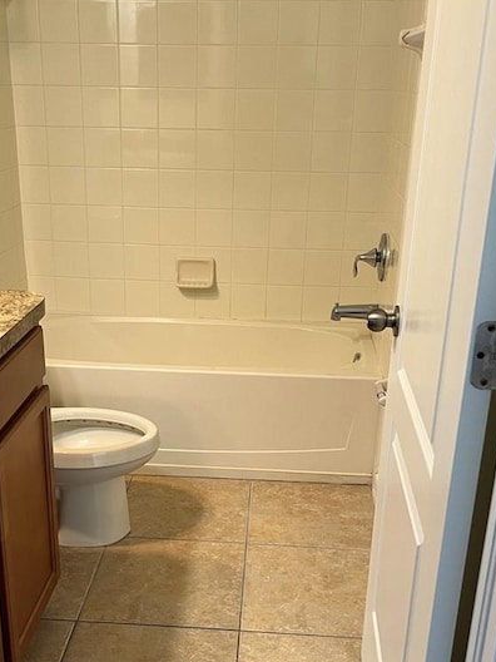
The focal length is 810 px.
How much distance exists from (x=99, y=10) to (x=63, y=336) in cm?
129

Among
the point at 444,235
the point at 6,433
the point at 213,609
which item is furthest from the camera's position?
the point at 213,609

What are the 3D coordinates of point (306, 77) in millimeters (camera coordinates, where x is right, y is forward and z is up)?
(220, 3251, 972)

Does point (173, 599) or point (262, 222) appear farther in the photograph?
point (262, 222)

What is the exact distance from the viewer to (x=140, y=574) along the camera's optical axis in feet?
7.82

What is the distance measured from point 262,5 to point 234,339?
1296 mm

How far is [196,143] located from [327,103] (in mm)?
537

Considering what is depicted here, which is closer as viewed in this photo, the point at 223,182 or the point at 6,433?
the point at 6,433

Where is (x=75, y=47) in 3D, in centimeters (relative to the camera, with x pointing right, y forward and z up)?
(-68, 325, 111)

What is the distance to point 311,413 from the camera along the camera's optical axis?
299 centimetres

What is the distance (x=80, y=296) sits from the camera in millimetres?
3524

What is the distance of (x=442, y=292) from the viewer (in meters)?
1.23

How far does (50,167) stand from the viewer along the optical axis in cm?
338

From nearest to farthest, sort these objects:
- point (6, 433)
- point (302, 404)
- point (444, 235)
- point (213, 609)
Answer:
point (444, 235) < point (6, 433) < point (213, 609) < point (302, 404)

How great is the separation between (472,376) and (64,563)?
1.76 metres

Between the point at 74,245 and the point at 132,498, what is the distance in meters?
1.17

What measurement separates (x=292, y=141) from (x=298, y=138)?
1.0 inches

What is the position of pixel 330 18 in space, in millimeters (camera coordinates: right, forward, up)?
(303, 3191, 1167)

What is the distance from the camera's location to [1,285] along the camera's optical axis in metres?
3.18

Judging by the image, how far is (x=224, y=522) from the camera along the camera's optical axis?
8.95 feet

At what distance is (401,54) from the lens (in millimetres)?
3098

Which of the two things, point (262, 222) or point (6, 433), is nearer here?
point (6, 433)

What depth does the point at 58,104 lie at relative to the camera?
3.31 m
